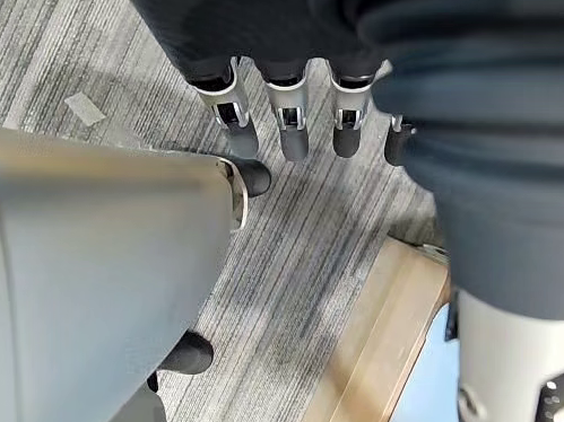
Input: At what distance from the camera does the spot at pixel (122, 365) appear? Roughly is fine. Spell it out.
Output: four inches
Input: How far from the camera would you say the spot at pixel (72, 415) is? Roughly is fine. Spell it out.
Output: three inches
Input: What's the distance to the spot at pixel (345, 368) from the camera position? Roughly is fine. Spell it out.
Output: twenty-two inches
